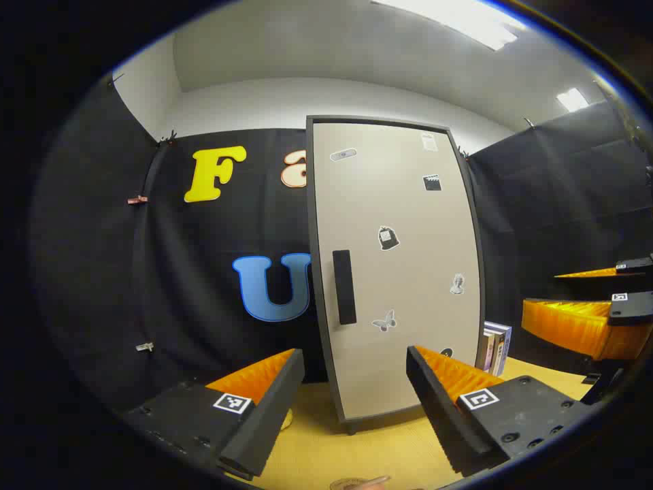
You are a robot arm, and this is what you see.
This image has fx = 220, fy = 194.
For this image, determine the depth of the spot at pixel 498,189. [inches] 40.3 in.
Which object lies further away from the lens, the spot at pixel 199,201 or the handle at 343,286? The spot at pixel 199,201.
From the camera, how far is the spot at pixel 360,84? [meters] 1.324 m.
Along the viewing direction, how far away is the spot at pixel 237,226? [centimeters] 85.2 cm.
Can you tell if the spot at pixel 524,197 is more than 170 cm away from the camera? No.
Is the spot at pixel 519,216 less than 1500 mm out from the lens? Yes.
